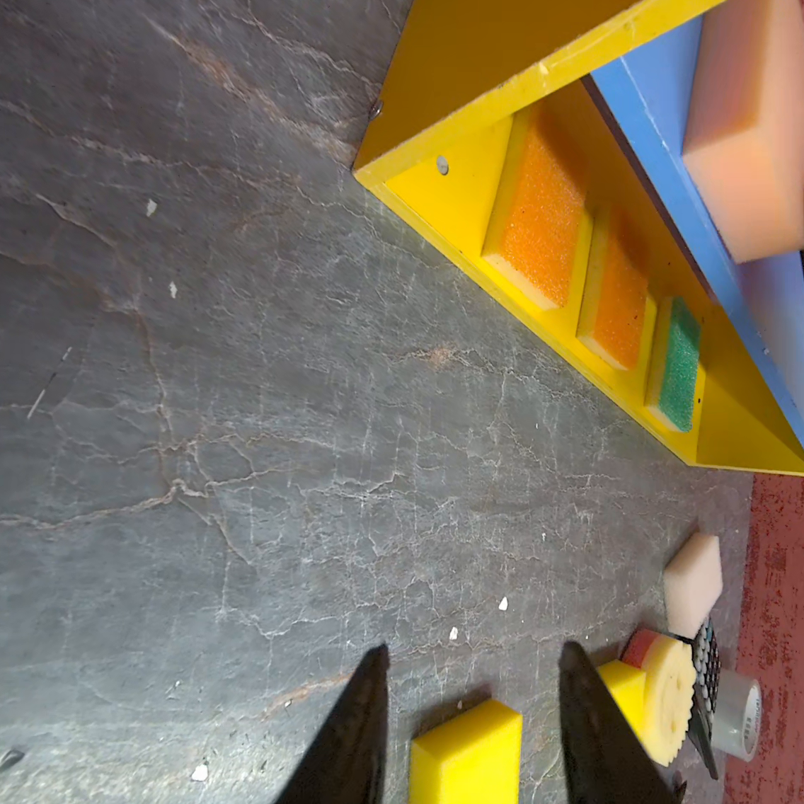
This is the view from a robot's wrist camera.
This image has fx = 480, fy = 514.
Which way should the gripper move sideways to get away from the green-topped sponge @ 670,399, left or right?
Options: right | left
left

gripper too close to the orange sponge @ 538,222. which way should it move sideways, left or right?
Options: right | left
left

Which is it for the orange sponge @ 538,222 to reach the green-topped sponge @ 670,399: farther from the camera, or closer to it?
Options: farther | closer
farther

